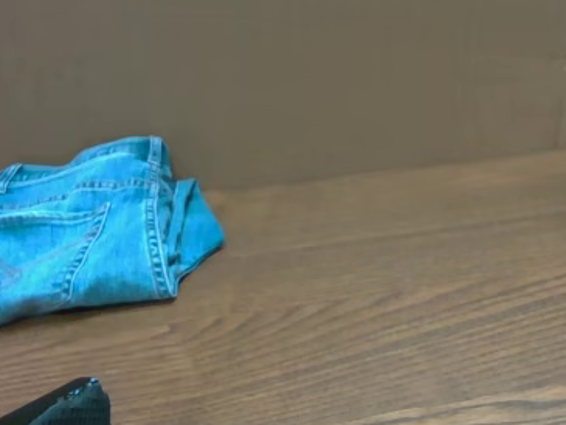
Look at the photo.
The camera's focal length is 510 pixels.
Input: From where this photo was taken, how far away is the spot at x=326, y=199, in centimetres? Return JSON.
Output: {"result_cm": 57.2}
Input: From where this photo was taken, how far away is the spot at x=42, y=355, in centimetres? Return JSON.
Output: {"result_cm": 39.6}
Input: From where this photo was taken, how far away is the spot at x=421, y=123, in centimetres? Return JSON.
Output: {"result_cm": 59.7}
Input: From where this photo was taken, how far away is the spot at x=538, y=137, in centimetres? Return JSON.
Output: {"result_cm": 60.9}
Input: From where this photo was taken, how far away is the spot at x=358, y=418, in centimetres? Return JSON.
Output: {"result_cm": 29.6}
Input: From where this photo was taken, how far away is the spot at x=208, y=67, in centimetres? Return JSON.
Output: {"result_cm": 56.1}
